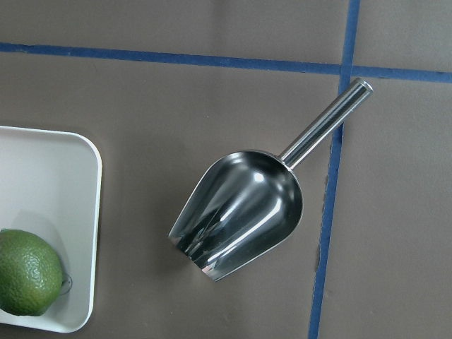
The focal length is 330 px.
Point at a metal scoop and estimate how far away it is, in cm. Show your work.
Pixel: (244, 207)
Edges: (191, 258), (367, 83)
Size in pixels = sqrt((367 - 191)^2 + (258 - 83)^2) = 248 px
True size: about 23.3 cm
Distance from the camera = focal length * true size / size in pixels = 330 * 23.3 / 248 = 31.0 cm
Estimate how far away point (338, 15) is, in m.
0.317
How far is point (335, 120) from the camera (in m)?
0.276
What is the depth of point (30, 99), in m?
0.356
